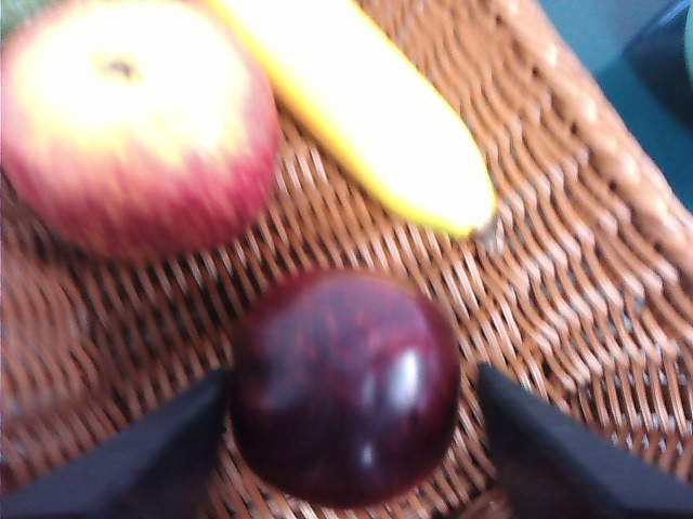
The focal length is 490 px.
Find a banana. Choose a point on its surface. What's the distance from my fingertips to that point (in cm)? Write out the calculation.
Where the fingertips would meet: pixel (358, 378), depth ≈ 12.3 cm
Banana: pixel (368, 120), depth ≈ 14.8 cm
Ahead = object depth - fingertip depth = 14.8 - 12.3 = 2.5 cm
Right of the fingertips ≈ 0.3 cm
Down from the fingertips ≈ -7.2 cm
Straight-line distance = √(ahead² + right² + down²) = √(2.5² + 0.3² + (-7.2)²) = 7.6 cm
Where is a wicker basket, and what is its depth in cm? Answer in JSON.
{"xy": [585, 281], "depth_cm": 15.1}
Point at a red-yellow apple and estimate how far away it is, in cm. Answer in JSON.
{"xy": [135, 120], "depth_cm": 11.0}
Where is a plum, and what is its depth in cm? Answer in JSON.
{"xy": [344, 387], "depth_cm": 9.9}
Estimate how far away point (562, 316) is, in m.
0.160
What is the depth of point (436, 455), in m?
0.108
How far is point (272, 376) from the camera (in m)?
0.103
